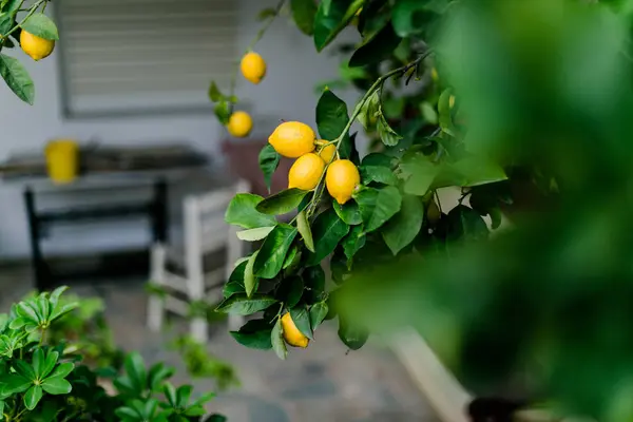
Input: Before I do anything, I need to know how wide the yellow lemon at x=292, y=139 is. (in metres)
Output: 0.061 m.
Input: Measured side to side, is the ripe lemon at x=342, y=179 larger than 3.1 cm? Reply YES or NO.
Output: YES.
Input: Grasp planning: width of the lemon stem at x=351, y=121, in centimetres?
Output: 0.5 cm.
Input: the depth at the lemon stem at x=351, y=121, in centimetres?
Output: 171.4 cm.
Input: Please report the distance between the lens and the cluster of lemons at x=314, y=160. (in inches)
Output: 66.2 in.
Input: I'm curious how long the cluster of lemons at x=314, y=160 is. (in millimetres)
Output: 166 mm.
